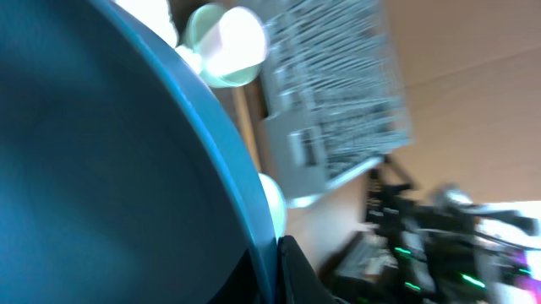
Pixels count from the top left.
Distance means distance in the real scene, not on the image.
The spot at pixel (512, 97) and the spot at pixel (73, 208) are 97.3 cm apart.
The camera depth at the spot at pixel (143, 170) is 11.7 cm.
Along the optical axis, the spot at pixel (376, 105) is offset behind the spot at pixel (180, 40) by 41.1 cm.
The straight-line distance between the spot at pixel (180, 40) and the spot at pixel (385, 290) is 50.9 cm.
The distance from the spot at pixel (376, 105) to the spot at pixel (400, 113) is 8.5 cm.
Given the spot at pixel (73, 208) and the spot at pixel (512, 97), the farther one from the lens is the spot at pixel (512, 97).
